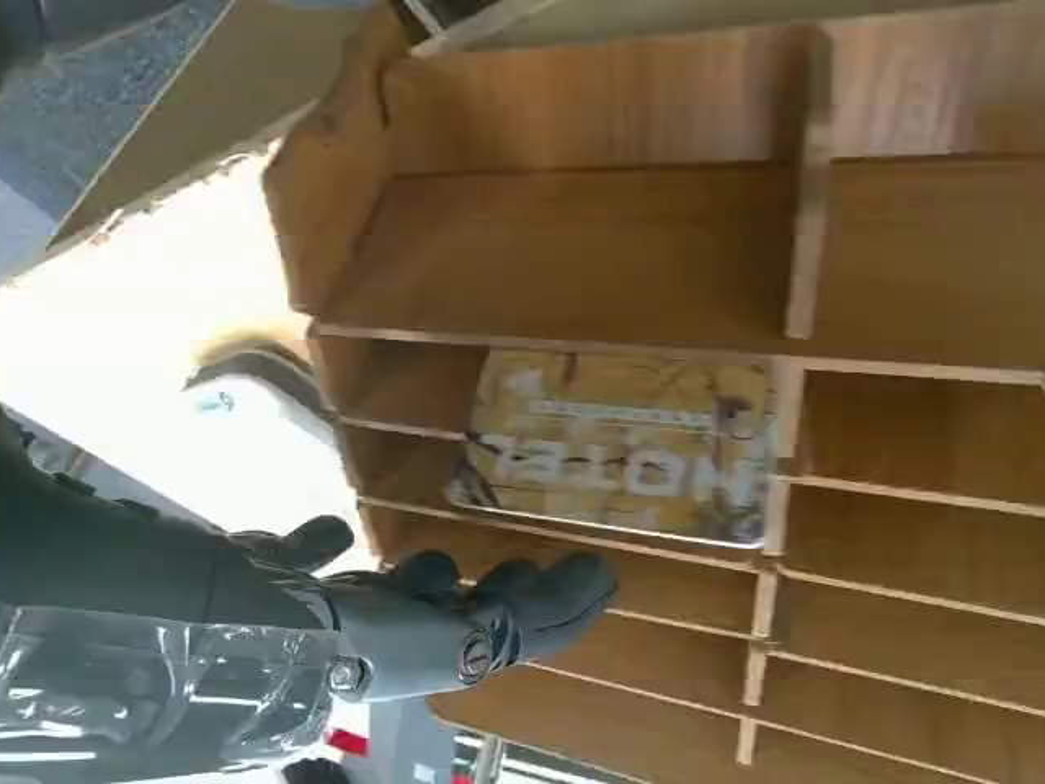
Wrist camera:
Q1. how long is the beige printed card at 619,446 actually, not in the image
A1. 2.1 inches

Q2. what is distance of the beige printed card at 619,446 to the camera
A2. 4.9 inches

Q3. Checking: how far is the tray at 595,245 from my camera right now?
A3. 6.0 inches

